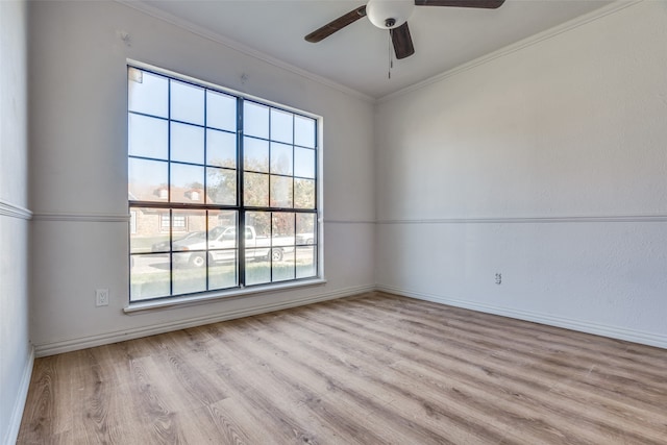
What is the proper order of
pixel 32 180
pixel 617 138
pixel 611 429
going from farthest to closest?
1. pixel 617 138
2. pixel 32 180
3. pixel 611 429

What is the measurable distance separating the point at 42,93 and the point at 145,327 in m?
1.85

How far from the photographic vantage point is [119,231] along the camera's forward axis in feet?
7.98

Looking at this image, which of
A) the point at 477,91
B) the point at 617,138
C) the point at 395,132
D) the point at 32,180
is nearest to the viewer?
the point at 32,180

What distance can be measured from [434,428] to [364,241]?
2.97m

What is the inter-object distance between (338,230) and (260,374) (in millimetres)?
2304

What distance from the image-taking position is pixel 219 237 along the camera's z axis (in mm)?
3027

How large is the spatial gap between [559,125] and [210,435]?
11.3 ft

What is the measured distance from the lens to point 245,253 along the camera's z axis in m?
3.20

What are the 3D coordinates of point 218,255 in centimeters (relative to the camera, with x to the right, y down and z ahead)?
(-111, 32, 302)

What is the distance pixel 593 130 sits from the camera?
104 inches

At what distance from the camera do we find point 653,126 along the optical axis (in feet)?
7.79

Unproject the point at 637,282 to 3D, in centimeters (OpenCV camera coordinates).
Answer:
(237, 47, 243)

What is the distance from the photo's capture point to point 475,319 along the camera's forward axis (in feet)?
9.91

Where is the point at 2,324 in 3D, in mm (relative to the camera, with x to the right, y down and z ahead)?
(-1301, 401, 1225)

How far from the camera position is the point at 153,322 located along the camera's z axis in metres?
2.58

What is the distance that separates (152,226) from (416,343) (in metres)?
2.36

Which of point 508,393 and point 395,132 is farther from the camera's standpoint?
point 395,132

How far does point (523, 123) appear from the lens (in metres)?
3.02

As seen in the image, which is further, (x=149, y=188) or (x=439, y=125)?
(x=439, y=125)

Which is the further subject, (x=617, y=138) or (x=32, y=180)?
(x=617, y=138)

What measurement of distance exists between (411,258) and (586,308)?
178 centimetres

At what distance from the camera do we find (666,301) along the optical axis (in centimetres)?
231
